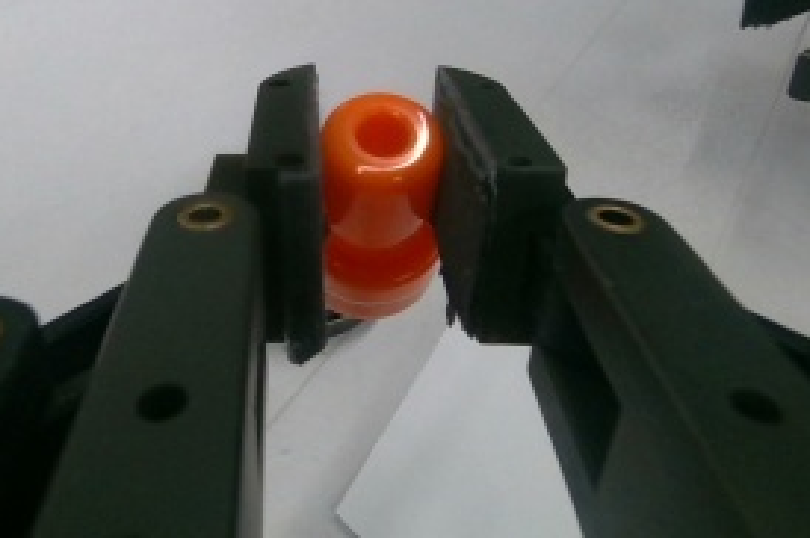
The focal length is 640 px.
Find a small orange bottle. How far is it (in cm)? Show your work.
Pixel: (379, 131)
Opposite edges: (382, 96), (382, 314)
Span in the image = 314 - 96 = 218 px
True span ~ 3.8 cm
Distance from the camera = focal length * true span / span in the image = 640 * 3.8 / 218 = 11.2 cm
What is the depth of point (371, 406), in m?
0.19
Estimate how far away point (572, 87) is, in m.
0.31
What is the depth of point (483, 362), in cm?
20.6
